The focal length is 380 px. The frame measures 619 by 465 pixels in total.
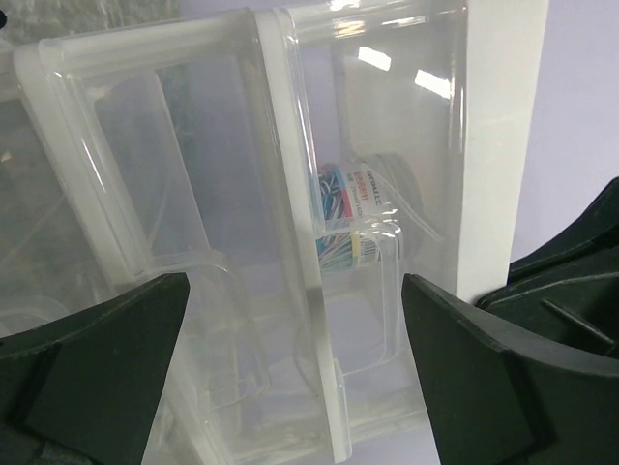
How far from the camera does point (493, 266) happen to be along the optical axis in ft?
0.542

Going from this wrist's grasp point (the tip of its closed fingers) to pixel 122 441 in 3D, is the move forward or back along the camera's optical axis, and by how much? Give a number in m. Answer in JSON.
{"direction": "back", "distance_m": 0.049}

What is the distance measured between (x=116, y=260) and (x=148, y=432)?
62mm

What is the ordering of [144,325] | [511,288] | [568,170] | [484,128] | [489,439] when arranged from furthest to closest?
1. [568,170]
2. [511,288]
3. [484,128]
4. [144,325]
5. [489,439]

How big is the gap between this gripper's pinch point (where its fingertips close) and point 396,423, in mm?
119

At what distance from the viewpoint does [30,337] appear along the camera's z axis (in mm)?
81

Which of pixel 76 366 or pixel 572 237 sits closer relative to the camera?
pixel 76 366

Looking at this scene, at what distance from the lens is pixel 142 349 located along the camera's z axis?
11.1 centimetres

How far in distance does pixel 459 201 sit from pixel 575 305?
93 millimetres

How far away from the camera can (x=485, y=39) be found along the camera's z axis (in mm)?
120

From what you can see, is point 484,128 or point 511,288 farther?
point 511,288

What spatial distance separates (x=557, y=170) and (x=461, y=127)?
0.390 m

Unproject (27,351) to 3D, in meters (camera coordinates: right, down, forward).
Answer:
(-0.052, 0.022, 0.070)

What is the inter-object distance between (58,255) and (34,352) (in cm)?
21.6

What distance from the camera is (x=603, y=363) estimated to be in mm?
65

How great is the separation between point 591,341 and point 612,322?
14 mm

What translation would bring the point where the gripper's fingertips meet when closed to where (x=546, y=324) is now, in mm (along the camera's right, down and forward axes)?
(124, 26, 36)

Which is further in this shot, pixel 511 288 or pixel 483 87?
pixel 511 288

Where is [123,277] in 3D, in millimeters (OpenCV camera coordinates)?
(-72, 17, 147)

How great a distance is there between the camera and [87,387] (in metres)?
0.084

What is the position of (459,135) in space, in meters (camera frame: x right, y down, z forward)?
(0.055, -0.036, 0.137)

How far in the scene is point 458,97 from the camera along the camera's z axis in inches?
5.15

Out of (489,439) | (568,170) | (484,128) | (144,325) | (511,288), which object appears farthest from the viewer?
(568,170)

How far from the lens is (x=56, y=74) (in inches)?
4.56

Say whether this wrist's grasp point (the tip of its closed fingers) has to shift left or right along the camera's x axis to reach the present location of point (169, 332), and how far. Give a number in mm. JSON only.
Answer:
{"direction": "left", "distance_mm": 43}

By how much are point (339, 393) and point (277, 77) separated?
0.142 metres

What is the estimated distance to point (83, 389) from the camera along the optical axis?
8.3 cm
